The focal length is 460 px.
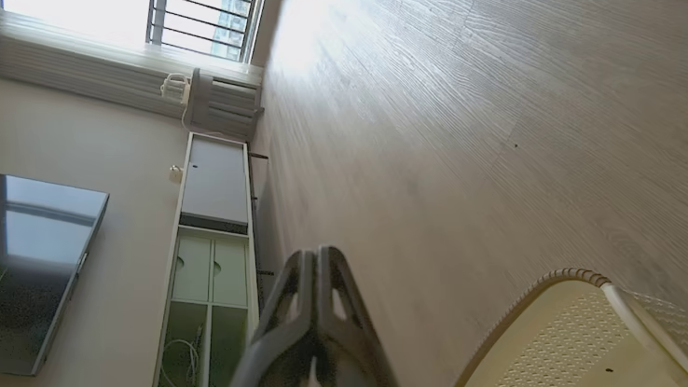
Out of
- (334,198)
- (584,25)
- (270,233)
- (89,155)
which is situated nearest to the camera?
(584,25)

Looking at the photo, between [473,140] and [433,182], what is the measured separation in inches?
5.52

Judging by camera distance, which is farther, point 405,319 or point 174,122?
point 174,122

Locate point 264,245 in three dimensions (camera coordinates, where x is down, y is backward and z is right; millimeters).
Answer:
(293, -2552, -447)

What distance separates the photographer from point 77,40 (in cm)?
342.7

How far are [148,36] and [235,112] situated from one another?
109.8 centimetres

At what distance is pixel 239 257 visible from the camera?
6.236 ft

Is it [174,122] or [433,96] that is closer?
[433,96]

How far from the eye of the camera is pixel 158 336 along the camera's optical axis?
5.074 ft

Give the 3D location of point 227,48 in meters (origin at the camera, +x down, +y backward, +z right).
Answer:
(-1.225, -3.811, -0.992)

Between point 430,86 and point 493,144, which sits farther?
point 430,86

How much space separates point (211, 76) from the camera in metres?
3.458

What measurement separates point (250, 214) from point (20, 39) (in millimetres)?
2617

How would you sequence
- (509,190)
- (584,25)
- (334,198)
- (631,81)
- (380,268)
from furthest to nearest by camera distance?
1. (334,198)
2. (380,268)
3. (509,190)
4. (584,25)
5. (631,81)

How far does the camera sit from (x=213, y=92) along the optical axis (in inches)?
134.07

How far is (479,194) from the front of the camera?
823 mm

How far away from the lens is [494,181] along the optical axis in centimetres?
78.8

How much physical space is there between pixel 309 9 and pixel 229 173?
0.972 meters

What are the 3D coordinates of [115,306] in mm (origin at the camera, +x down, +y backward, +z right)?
(500, -1969, -1011)

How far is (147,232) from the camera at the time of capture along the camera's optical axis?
242.2 centimetres

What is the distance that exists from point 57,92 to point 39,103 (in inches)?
9.10

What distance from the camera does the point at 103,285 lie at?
2041 mm

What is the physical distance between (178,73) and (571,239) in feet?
11.137
